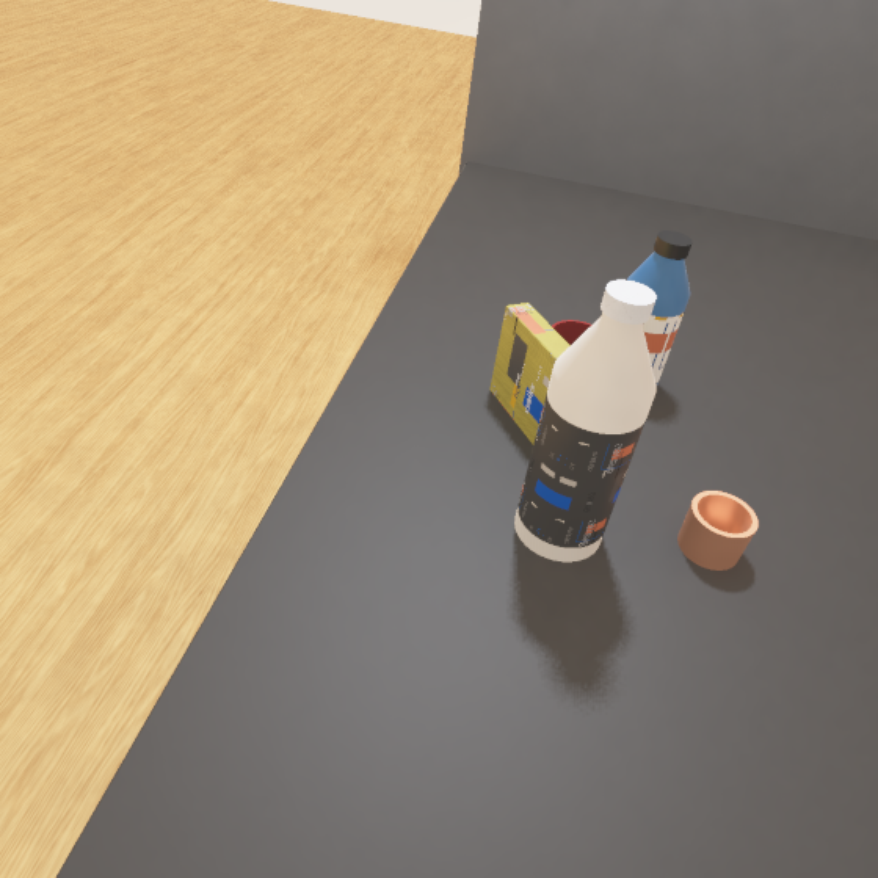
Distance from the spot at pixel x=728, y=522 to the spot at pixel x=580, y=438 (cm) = 18
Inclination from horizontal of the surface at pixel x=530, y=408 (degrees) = 90
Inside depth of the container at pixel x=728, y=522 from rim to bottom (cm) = 3
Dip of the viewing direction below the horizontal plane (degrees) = 39
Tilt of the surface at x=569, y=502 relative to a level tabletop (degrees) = 90
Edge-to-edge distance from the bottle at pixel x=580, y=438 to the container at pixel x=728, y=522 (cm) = 6
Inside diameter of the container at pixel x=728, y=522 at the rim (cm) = 4
